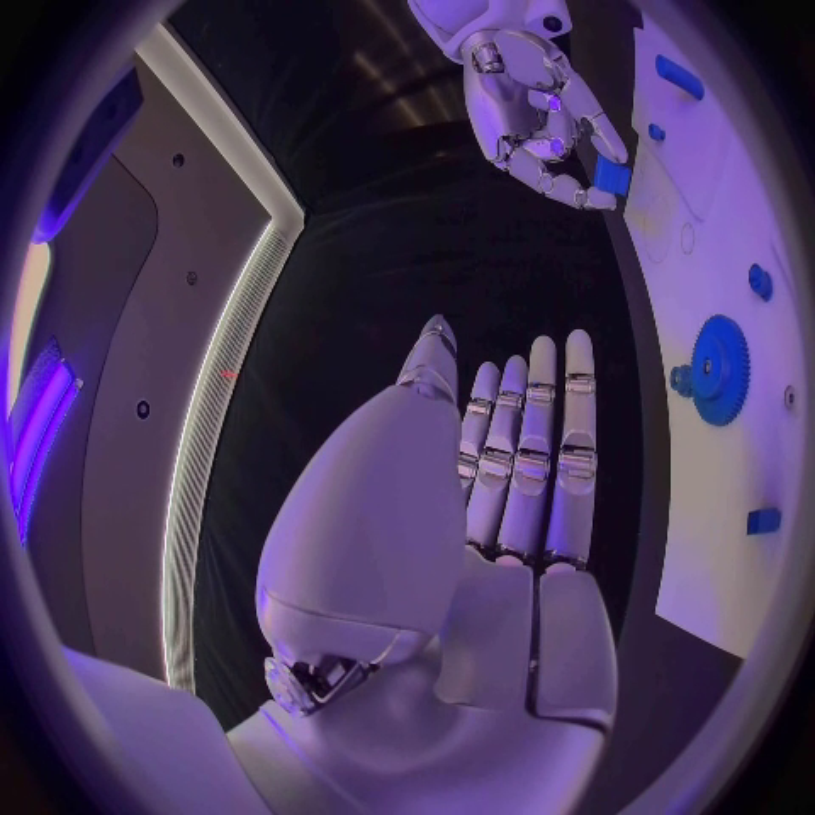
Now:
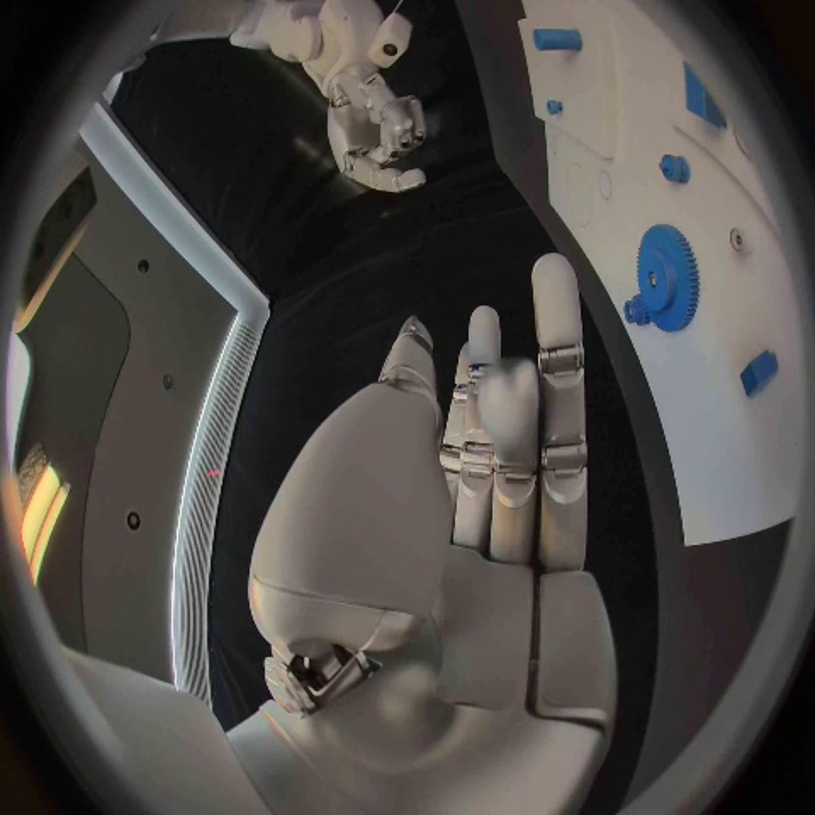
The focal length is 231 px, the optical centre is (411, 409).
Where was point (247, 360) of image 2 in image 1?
[274, 268]
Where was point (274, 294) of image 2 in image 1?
[310, 207]
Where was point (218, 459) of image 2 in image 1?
[233, 361]
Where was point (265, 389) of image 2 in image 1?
[289, 302]
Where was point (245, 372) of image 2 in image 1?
[271, 280]
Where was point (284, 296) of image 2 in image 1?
[321, 211]
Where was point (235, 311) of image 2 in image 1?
[268, 217]
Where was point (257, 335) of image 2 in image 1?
[288, 245]
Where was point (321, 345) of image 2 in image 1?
[353, 271]
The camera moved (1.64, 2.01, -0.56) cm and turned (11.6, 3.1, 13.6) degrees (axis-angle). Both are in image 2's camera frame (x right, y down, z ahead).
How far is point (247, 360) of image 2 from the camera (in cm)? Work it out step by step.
Match in image 1: (274, 268)
Lens distortion: too large to triangulate
Estimated depth ≈ 126.6 cm
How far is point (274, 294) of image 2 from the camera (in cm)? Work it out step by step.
Match in image 1: (310, 207)
Lens distortion: too large to triangulate
Estimated depth ≈ 153.4 cm
